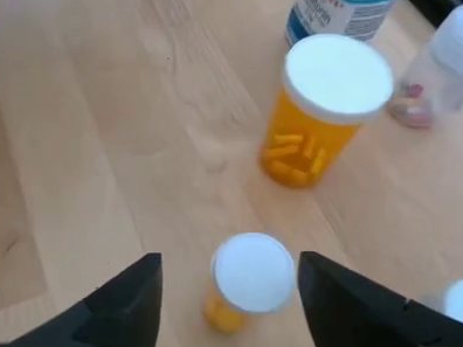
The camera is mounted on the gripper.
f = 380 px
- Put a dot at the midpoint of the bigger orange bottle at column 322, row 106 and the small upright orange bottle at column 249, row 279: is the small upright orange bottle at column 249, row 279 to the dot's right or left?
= left
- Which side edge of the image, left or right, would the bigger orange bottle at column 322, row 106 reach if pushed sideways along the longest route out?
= left
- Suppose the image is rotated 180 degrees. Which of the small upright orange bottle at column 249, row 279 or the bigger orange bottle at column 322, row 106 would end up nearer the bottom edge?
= the bigger orange bottle
